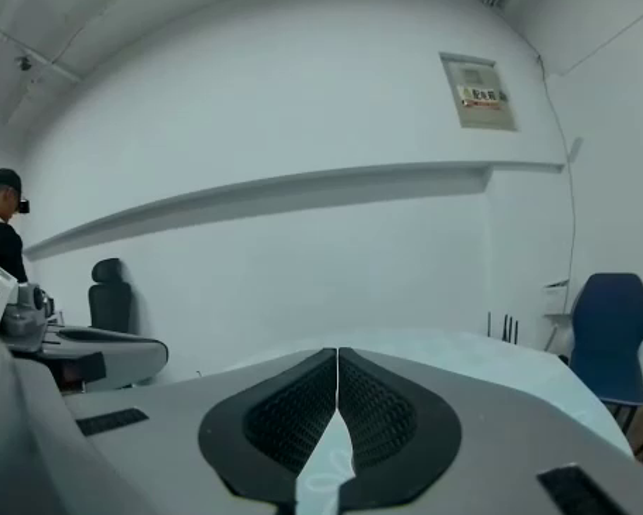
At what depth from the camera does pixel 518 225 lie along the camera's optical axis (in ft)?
3.003

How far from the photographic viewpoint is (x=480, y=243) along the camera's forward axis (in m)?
1.035

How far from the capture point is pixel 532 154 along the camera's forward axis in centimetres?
80.8

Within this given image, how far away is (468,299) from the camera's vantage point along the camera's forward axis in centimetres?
106.5

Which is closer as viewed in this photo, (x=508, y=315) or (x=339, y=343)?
(x=339, y=343)

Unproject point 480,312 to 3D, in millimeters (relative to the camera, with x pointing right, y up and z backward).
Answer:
(938, -347, -1063)

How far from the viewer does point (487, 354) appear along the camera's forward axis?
47.7cm

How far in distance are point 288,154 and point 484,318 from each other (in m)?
1.435

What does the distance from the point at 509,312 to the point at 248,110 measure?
1.787 m

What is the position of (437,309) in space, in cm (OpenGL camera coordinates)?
(65.0, -30.5, -108.7)

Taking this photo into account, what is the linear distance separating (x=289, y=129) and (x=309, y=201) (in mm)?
377

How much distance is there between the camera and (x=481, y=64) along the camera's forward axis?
2.644ft

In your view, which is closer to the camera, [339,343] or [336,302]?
[339,343]

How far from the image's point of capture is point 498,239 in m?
0.965

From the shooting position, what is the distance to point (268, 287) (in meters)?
1.166

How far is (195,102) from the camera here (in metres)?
0.951

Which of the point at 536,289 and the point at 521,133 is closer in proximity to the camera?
the point at 521,133

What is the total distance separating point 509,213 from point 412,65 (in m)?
0.997

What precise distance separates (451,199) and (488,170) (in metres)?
0.288

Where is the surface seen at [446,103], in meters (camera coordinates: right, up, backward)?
(0.641, 0.806, -0.841)

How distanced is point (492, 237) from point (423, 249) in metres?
0.445
